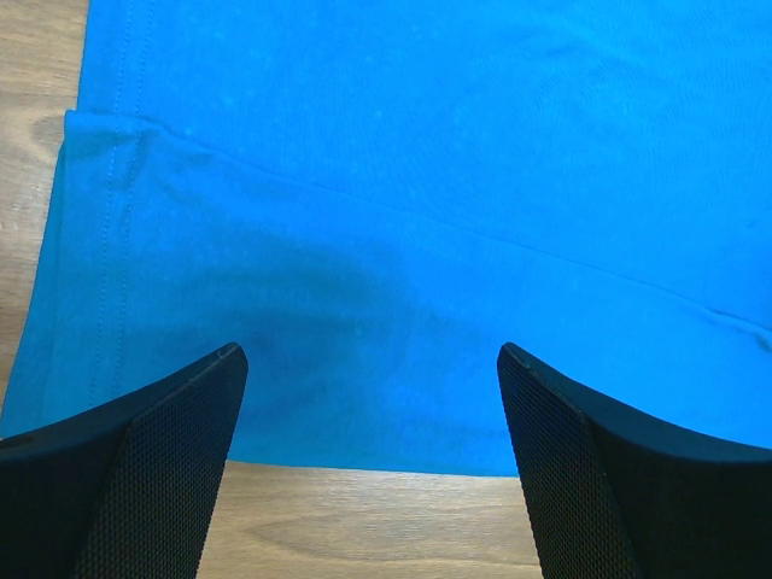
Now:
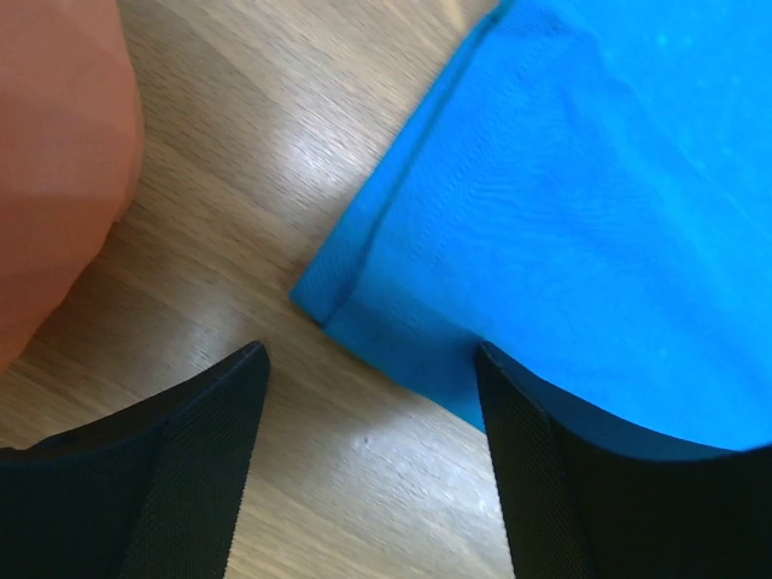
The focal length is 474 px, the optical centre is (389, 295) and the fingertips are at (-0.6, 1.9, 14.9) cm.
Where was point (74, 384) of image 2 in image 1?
out of view
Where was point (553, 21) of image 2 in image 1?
[110, 134]
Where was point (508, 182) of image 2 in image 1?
[149, 265]
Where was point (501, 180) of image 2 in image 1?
[142, 266]
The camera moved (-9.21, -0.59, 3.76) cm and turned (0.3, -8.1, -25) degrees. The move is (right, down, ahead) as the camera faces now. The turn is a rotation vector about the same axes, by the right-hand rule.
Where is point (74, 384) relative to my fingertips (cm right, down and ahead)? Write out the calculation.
Same point in image 1: out of view, so can't triangulate
Estimated depth: about 14.8 cm
Right of the camera: about -10.0 cm
Down from the camera: about 2.8 cm
Offset = (right, down, depth) - fingertips = (-10.0, 2.8, 14.8) - (-0.6, 1.9, 14.9) = (-9.4, 0.9, -0.1) cm
Between the fingers? no
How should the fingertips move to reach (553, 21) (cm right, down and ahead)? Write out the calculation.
Same point in image 1: (110, 134)
Lens distortion: small
Without the rotation = (110, 134) rotated by (-0.3, 8.1, 25) degrees = (278, 63)
Parallax in x = 278 - 553 = -275 px
Pixels from centre = 278 - 389 = -111 px
Depth = (focal length * move right - pixels from centre * move ahead) / parallax = (474 * (-9.21) - (-111) * 3.76) / (-275) = (-4365.54 - (-417.36)) / (-275) = -3948.18 / (-275) = 14.4 cm
Right of the camera = (x - centre x) * depth / focal length = (553 - 389) * 14.4 / 474 = 5.0 cm
Down from the camera = (y - centre y) * depth / focal length = (21 - 295) * 14.4 / 474 = -8.3 cm
Offset = (right, down, depth) - fingertips = (5.0, -8.3, 14.4) - (-0.6, 1.9, 14.9) = (5.6, -10.2, -0.5) cm
Between the fingers? no
